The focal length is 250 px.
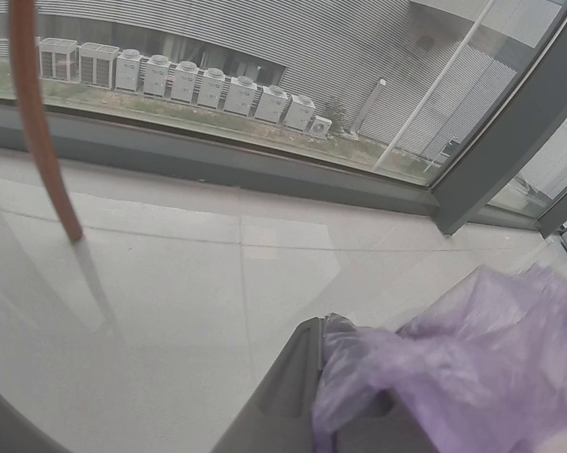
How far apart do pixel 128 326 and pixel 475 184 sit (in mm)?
831

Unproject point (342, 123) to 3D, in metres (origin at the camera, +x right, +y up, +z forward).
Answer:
(0.133, 0.237, 0.528)

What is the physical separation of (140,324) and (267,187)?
33.7 centimetres

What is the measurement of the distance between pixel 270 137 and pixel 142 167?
0.889 feet

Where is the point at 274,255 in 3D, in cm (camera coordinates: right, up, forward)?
(-1.6, -5.1, 44.2)

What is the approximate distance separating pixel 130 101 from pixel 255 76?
9.92 inches

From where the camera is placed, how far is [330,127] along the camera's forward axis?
21.05 inches

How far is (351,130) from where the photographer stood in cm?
54.5

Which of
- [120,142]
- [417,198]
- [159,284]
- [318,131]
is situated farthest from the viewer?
[417,198]

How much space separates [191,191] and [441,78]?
60.7 cm

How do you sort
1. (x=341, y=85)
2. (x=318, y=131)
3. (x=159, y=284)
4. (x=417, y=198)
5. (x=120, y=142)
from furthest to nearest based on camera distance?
1. (x=417, y=198)
2. (x=318, y=131)
3. (x=341, y=85)
4. (x=120, y=142)
5. (x=159, y=284)

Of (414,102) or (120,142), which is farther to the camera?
(414,102)

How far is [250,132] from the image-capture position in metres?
0.514

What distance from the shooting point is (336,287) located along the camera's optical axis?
44.5 centimetres

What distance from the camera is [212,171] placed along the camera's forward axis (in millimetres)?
461

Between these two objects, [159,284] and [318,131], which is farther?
[318,131]

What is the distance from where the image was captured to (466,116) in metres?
0.526

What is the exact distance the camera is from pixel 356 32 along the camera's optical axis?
36.8cm

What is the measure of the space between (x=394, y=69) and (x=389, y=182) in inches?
12.59

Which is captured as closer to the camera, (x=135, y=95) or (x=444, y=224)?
(x=135, y=95)

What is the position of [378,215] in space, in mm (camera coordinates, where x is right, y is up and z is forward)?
(251, 25, 630)

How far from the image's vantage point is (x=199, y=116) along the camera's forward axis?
468 mm

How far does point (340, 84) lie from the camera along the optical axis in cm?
45.4
